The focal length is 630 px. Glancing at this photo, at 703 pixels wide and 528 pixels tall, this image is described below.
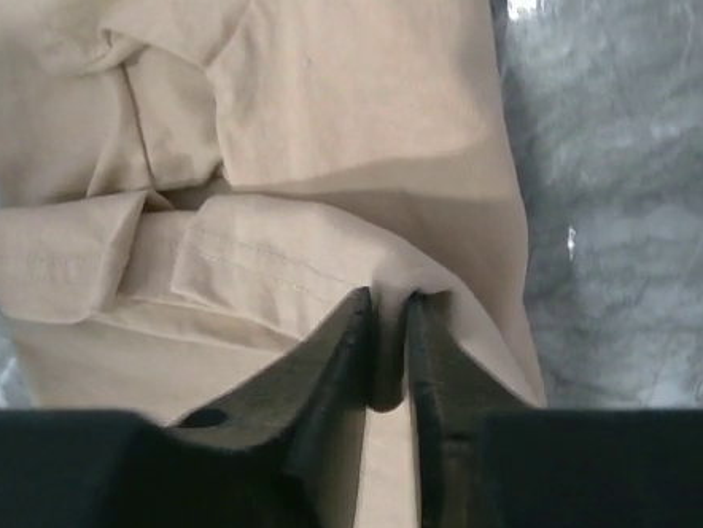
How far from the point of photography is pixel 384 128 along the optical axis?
0.579ft

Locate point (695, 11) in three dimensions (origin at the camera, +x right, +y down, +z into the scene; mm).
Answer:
(86, -63, 146)

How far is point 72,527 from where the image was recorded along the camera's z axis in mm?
33

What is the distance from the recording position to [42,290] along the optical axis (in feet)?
0.769

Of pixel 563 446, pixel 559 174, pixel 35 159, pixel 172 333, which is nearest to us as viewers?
pixel 563 446

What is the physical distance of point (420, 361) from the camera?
9.8 centimetres

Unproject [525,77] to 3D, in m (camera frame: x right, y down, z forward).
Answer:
(0.050, -0.053, 0.172)

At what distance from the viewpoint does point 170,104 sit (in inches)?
8.75

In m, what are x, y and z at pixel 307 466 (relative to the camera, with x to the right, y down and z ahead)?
(-0.005, 0.023, 0.072)

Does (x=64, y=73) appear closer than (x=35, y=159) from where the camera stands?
Yes

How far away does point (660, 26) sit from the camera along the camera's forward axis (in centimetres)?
15.1

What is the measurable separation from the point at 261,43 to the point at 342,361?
0.121m

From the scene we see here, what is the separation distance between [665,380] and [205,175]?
16.8 cm

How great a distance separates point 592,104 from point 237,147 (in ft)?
0.360

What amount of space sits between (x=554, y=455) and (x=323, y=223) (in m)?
0.150

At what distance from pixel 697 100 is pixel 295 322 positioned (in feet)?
0.418

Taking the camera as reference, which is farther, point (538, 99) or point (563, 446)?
point (538, 99)

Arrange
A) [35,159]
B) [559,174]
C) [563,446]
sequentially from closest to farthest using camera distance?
[563,446] < [559,174] < [35,159]

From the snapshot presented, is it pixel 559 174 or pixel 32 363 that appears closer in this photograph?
pixel 559 174

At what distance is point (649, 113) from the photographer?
16.0 cm

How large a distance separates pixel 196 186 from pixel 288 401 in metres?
0.165

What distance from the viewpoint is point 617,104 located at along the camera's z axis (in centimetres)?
16.3

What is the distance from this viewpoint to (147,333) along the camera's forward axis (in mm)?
238
